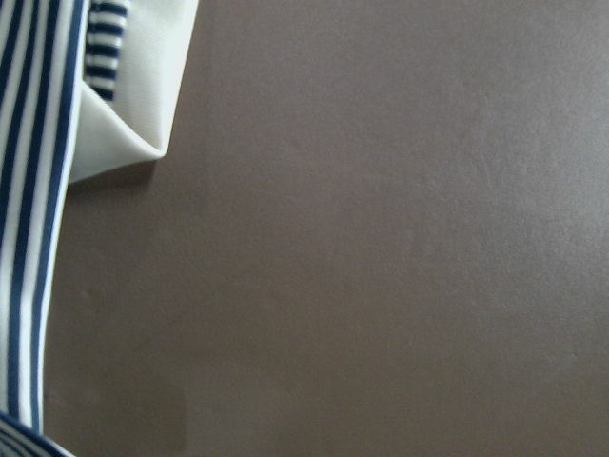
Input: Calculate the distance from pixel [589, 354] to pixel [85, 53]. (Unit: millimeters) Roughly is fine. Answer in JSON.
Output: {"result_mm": 252}
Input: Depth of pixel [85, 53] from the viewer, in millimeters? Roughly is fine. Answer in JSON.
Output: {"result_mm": 138}
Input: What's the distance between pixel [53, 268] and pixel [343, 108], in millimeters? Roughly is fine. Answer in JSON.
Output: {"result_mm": 122}
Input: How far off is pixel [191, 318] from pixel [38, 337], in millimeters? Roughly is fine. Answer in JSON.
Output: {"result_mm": 49}
